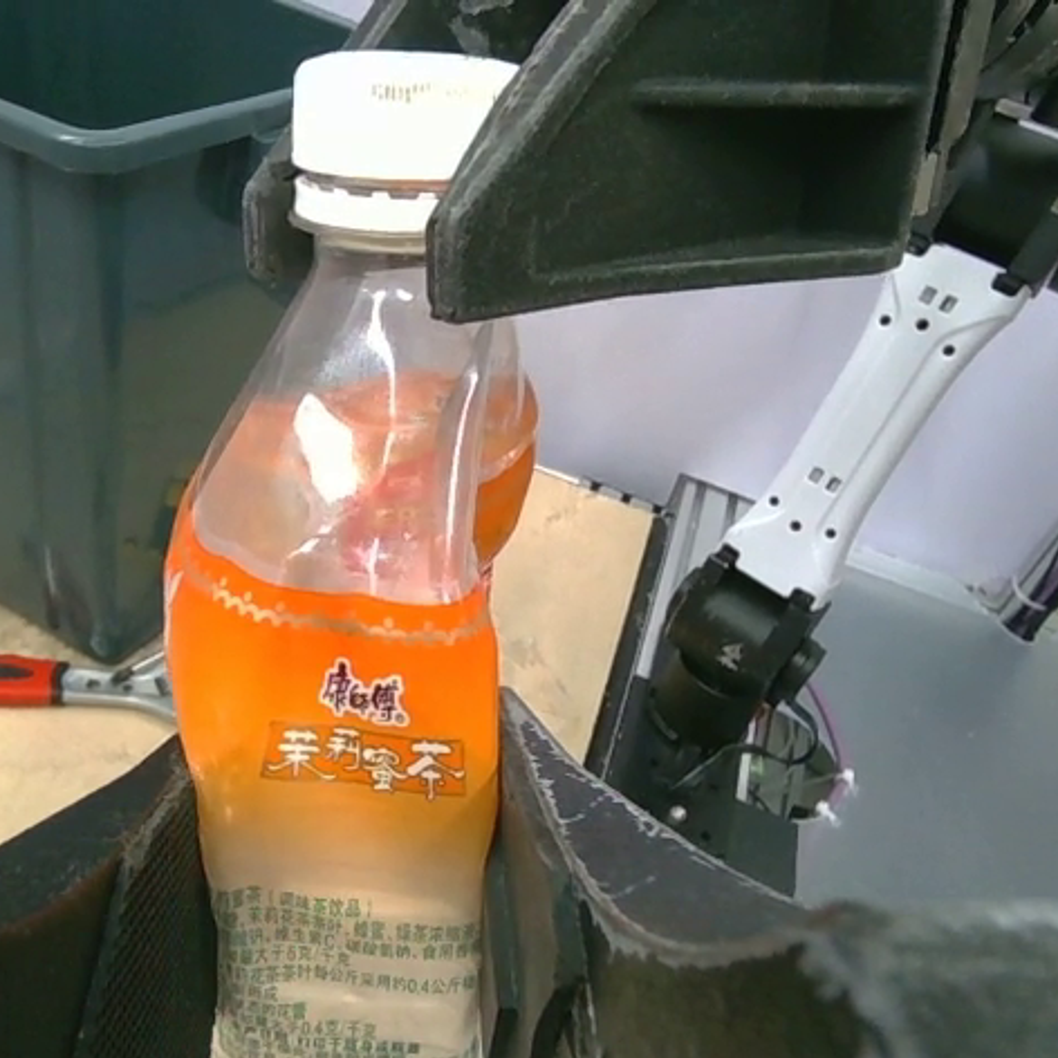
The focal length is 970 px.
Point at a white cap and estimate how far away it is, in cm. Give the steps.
Position in the image: (388, 106)
Edges: (292, 135), (467, 146)
Apparent size = √((467 - 292)² + (146 - 135)²) = 175 px
True size ≈ 2.1 cm
Distance = focal length · true size / apparent size = 970 · 2.1 / 175 = 11.6 cm
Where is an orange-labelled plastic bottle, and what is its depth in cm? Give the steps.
Position in the image: (355, 494)
Edges: (171, 550), (481, 577)
Apparent size = √((481 - 171)² + (577 - 550)²) = 311 px
True size ≈ 3.7 cm
Distance = focal length · true size / apparent size = 970 · 3.7 / 311 = 11.5 cm
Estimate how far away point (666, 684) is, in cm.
62.2
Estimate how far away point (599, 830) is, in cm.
8.9
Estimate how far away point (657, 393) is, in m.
0.842
